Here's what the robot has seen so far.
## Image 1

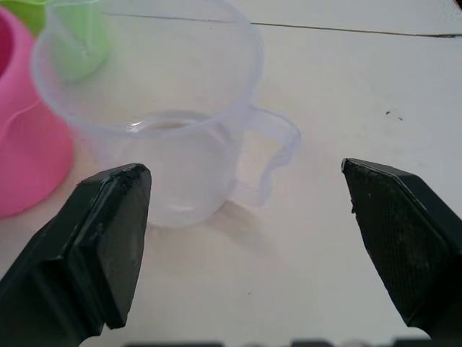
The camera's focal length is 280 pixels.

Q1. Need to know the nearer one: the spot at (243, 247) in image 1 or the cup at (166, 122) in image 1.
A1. spot at (243, 247) in image 1

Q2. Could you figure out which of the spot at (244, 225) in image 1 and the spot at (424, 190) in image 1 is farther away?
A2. spot at (244, 225) in image 1

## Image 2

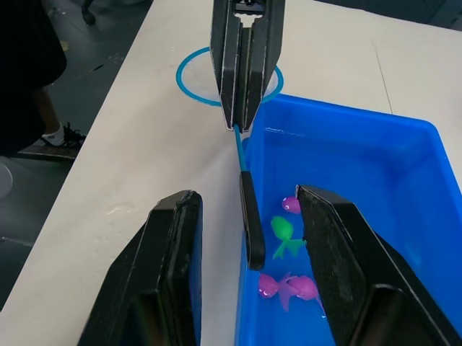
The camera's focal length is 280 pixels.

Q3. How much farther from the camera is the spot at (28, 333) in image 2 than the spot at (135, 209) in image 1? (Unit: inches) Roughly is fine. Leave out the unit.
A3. 5

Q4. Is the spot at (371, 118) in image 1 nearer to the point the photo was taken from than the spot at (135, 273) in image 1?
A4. No

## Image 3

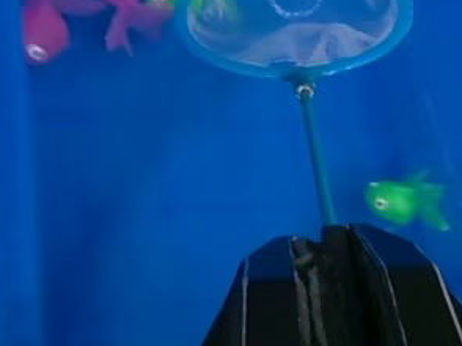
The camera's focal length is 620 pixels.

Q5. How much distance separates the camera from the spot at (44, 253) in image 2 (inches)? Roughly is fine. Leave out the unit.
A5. 9

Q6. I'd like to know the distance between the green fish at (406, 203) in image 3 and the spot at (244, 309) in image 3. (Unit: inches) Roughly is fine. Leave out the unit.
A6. 8

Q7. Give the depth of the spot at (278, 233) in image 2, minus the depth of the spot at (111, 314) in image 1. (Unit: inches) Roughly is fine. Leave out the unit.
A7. 7

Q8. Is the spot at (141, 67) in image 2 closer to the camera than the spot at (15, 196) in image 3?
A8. No

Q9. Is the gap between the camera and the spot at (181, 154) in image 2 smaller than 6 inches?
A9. No

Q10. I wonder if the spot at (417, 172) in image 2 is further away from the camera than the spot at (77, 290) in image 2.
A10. Yes

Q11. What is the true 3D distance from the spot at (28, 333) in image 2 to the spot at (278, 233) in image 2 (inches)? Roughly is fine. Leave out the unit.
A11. 8

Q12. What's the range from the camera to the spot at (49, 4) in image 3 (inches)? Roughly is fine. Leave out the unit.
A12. 9

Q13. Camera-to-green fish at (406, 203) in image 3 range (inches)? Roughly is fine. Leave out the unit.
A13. 10

